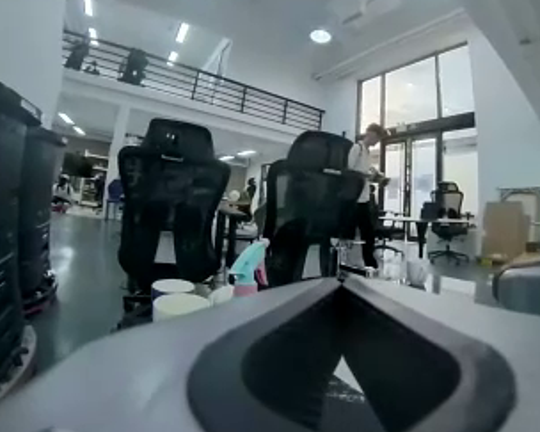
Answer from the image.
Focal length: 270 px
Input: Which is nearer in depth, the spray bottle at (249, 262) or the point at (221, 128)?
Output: the spray bottle at (249, 262)
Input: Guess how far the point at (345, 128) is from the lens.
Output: around 6.54 metres
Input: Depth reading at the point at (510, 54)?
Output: around 1.59 metres
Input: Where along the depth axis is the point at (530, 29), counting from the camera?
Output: around 1.33 metres
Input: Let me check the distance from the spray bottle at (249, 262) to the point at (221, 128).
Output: around 5.92 metres
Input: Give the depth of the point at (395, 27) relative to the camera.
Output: around 4.27 metres
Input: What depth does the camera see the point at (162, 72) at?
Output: around 5.59 metres
